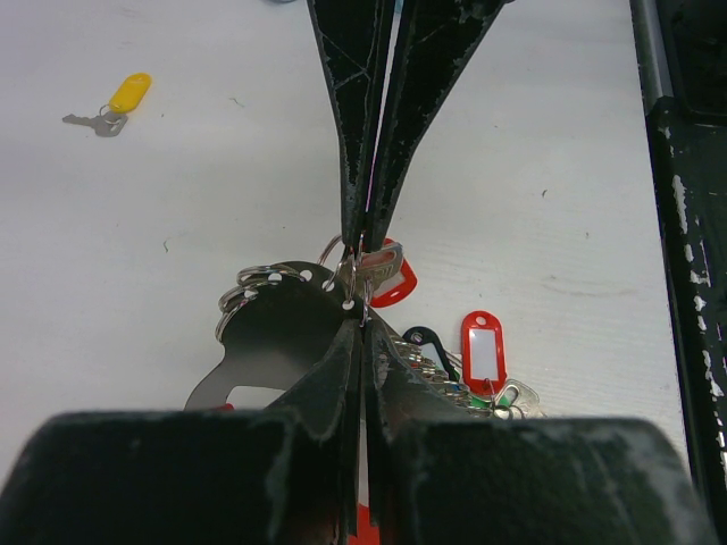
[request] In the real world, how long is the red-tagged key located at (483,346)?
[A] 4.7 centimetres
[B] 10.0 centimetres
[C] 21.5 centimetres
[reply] [A] 4.7 centimetres
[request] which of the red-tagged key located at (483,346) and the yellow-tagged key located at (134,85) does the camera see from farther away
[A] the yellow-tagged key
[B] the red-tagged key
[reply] [A] the yellow-tagged key
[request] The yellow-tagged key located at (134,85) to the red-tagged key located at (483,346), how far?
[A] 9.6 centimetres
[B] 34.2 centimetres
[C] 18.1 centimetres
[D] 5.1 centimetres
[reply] [B] 34.2 centimetres
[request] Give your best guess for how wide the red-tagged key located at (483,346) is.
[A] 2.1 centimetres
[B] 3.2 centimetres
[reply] [A] 2.1 centimetres
